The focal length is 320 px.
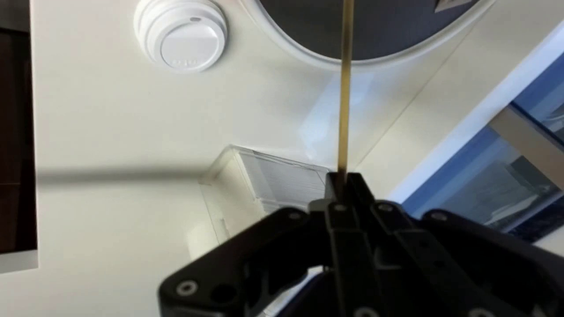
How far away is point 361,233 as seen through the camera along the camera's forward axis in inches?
4.05

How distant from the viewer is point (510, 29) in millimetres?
509

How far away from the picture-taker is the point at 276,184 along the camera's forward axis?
1.796 ft

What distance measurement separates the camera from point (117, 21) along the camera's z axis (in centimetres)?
31.7

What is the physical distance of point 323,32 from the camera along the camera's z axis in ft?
1.327

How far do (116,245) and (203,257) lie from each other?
61.1 cm

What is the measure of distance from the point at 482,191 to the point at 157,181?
913 mm

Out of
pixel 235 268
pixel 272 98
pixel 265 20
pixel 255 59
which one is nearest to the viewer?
pixel 235 268

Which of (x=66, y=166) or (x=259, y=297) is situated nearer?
(x=259, y=297)

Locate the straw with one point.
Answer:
[345,101]

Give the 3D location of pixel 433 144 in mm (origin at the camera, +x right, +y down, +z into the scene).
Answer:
(288, -29, 623)

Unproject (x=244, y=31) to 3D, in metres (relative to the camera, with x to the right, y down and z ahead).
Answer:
(-0.047, -0.151, 0.381)

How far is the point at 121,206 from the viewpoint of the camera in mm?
536

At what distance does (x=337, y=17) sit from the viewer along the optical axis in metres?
0.394

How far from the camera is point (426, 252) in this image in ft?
0.306

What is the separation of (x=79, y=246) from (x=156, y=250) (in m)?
0.154

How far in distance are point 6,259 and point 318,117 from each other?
0.594 meters

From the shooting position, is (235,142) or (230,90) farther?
(235,142)
